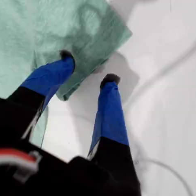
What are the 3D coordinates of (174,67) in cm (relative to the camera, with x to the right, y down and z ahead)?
(8.3, -3.4, 21.7)

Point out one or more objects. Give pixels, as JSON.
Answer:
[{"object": "sleeve", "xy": [95, 36]}]

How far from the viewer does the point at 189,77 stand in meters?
0.216

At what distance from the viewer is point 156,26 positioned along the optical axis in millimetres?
207

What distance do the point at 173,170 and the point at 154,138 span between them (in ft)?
0.170

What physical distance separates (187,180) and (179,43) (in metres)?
0.177

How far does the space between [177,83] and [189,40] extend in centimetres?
4.7

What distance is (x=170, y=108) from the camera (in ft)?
0.773

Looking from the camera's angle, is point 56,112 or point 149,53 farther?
point 56,112

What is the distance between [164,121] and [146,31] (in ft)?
0.359

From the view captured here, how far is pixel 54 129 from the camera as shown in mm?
321

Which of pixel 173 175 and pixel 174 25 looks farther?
pixel 173 175

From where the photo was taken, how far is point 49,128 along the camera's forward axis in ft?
1.062

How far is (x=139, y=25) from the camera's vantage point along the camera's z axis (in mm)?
212

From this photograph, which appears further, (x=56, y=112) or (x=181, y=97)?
(x=56, y=112)

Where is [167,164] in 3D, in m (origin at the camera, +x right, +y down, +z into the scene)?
(0.092, 0.087, 0.263)

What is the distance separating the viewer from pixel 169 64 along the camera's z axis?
0.218m

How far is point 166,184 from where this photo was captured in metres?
0.275
